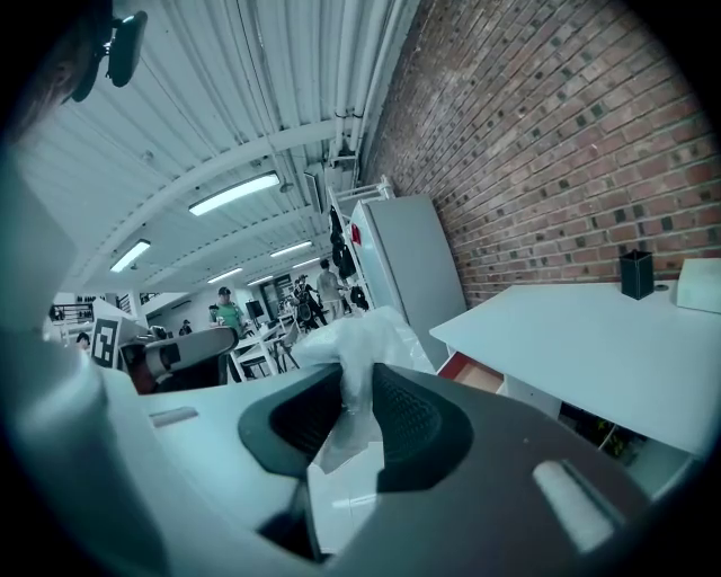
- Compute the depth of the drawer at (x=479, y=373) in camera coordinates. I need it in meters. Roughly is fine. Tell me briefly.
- In this image, the depth of the drawer at (x=479, y=373) is roughly 0.6 meters.
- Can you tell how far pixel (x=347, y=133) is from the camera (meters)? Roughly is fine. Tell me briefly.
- Pixel (x=347, y=133) lies at roughly 1.6 meters from the camera.
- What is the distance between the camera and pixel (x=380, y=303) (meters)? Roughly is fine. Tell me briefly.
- Pixel (x=380, y=303) lies at roughly 1.3 meters from the camera.
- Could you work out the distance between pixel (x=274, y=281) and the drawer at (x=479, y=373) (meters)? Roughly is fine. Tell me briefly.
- The segment joining pixel (x=274, y=281) and the drawer at (x=479, y=373) has a length of 4.2 meters.
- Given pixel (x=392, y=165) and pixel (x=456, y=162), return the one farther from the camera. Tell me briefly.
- Of pixel (x=392, y=165) and pixel (x=456, y=162), the more remote from the camera is pixel (x=392, y=165).
